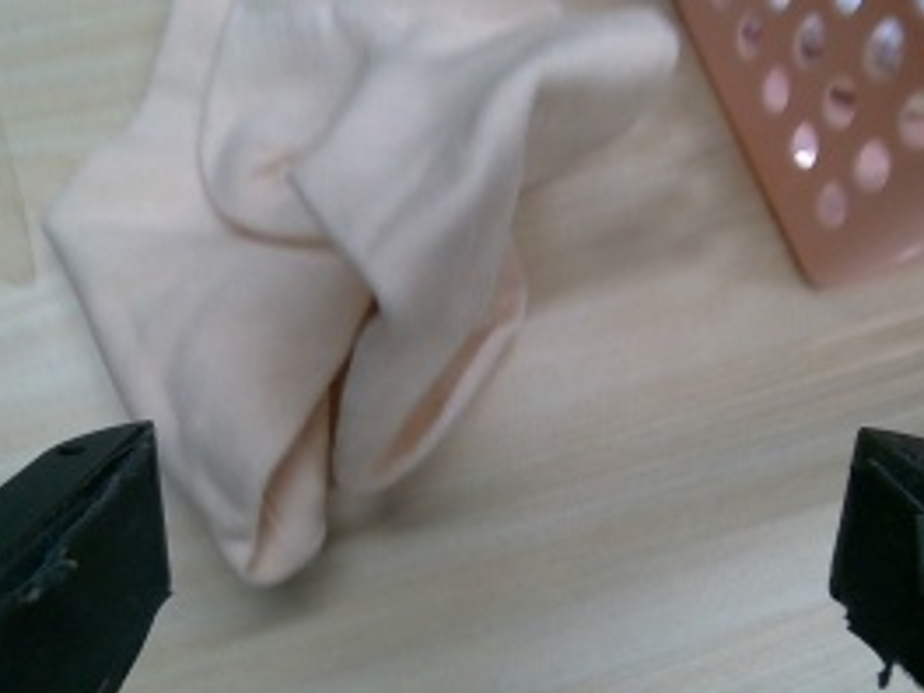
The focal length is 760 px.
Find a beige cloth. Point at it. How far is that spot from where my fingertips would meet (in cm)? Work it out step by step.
Where the fingertips would meet: at (499, 463), depth ≈ 11.2 cm
Beige cloth: at (285, 225), depth ≈ 18.4 cm
Ahead = object depth − fingertip depth = 18.4 − 11.2 = 7.2 cm
Right of the fingertips ≈ -4.5 cm
Down from the fingertips ≈ -5.4 cm
Distance = √(ahead² + right² + down²) = √(7.2² + (-4.5)² + (-5.4)²) = 10.1 cm
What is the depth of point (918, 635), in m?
0.081
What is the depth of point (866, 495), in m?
0.088
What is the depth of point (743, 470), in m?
0.175
